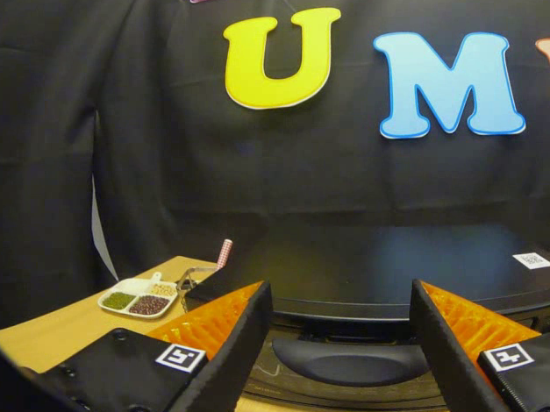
1. What's the as-the-crow-flies distance from the toaster oven at (383, 279) to pixel (341, 9)?
0.730 metres
2. Depth-wise, which is further back, the toaster oven at (383, 279) or pixel (353, 71)?
pixel (353, 71)
3. Which one is more in the foreground, pixel (341, 9) or pixel (427, 233)?
pixel (427, 233)
